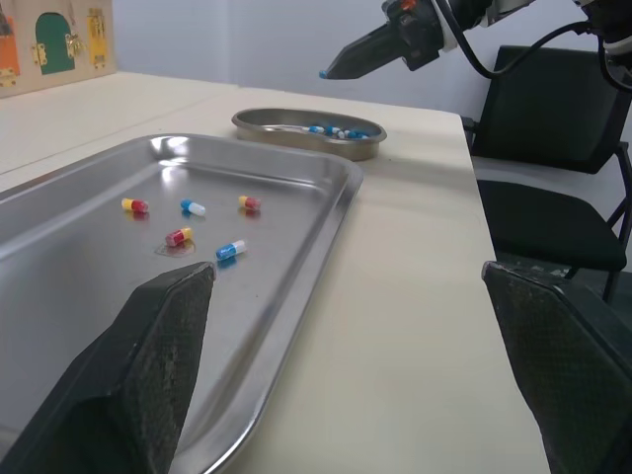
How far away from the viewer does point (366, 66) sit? Point (366, 66) is at a depth of 34.3 cm.
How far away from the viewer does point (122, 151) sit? Point (122, 151) is at a depth of 32.4 cm.
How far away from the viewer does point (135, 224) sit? Point (135, 224) is at a depth of 26.9 cm.
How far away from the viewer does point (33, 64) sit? Point (33, 64) is at a depth of 55.4 cm.
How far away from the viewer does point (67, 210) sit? Point (67, 210) is at a depth of 26.9 cm.
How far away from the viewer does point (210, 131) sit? Point (210, 131) is at a depth of 47.0 cm.
